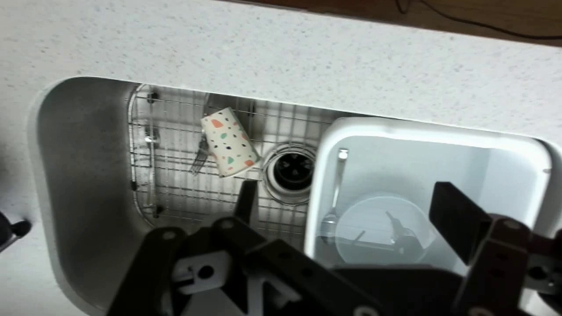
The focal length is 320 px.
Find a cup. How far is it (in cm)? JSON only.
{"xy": [231, 142], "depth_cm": 55.3}
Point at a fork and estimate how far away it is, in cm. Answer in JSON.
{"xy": [200, 156], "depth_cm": 64.6}
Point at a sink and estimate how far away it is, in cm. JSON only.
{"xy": [84, 175], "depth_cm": 54.0}
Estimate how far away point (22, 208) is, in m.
0.448
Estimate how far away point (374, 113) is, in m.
0.376
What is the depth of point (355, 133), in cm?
42.7
